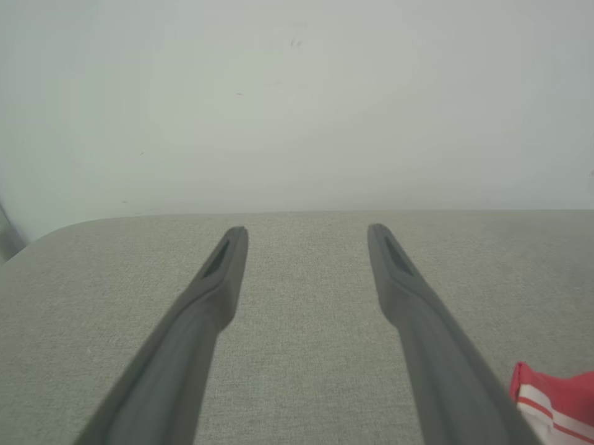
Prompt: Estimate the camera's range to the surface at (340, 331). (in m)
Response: about 0.287 meters

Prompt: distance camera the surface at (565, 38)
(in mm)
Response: about 519 millimeters

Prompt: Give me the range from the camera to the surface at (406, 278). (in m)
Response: about 0.079 meters

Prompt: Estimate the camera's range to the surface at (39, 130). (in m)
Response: about 0.615 meters

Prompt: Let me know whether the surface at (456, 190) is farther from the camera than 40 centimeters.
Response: yes

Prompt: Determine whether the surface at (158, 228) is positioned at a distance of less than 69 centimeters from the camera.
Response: yes

